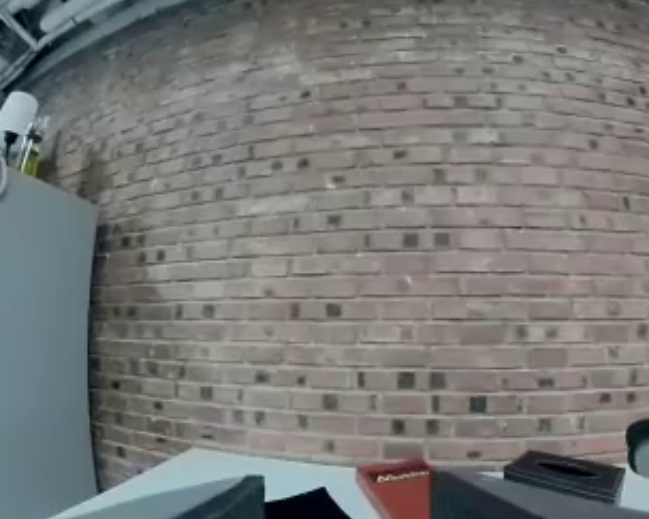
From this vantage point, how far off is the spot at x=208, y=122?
102.0 centimeters
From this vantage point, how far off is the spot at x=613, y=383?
60.1 centimeters
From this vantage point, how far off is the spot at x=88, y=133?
117.6 centimeters
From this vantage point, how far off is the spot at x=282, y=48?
102.6 centimeters
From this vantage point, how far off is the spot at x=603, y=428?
57.9 centimeters
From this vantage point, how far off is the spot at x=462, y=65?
87.7 centimeters
